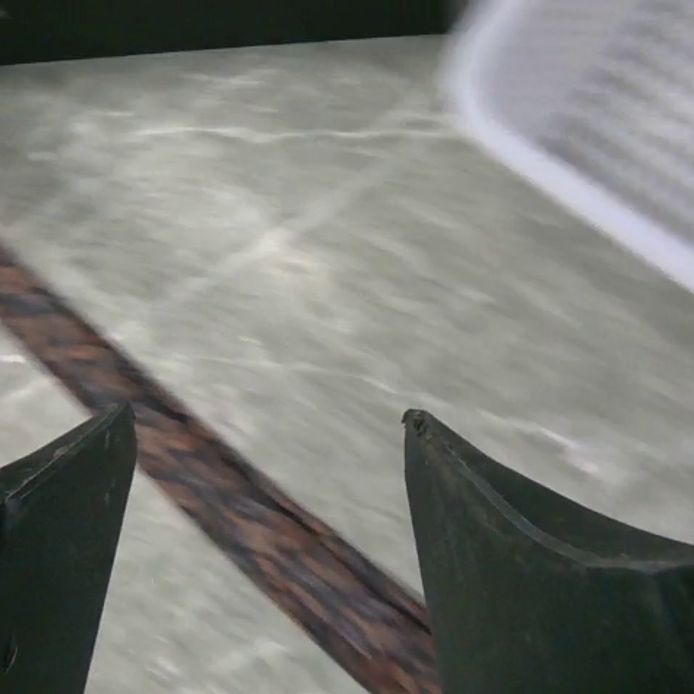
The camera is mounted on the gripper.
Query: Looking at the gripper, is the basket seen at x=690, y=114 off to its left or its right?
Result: right
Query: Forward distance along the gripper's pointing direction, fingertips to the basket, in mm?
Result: 232
